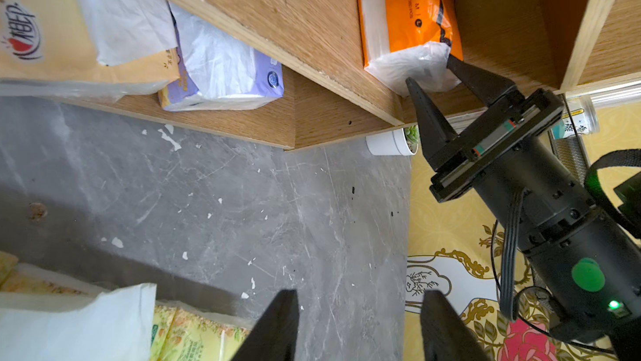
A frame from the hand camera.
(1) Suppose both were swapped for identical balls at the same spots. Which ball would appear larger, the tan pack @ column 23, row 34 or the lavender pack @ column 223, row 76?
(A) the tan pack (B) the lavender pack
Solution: (A) the tan pack
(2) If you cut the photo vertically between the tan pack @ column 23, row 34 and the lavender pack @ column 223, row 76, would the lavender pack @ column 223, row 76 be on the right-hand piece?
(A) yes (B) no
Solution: (A) yes
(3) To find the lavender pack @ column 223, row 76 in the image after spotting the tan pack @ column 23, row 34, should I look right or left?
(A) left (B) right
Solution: (B) right
